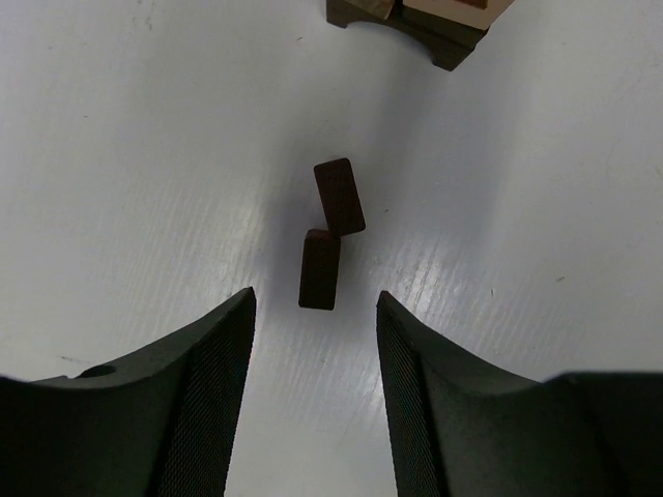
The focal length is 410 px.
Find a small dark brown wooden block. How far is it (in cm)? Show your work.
Position in the image: (340, 195)
Endpoints: (330, 161), (349, 234)
Apparent span = sqrt((349 - 330)^2 + (234 - 161)^2) = 75 px
Physical span: about 2.9 cm
Depth = focal length * physical span / apparent span = 410 * 2.9 / 75 = 15.9 cm
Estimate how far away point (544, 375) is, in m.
0.201
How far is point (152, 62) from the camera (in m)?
0.178
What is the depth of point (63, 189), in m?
0.187
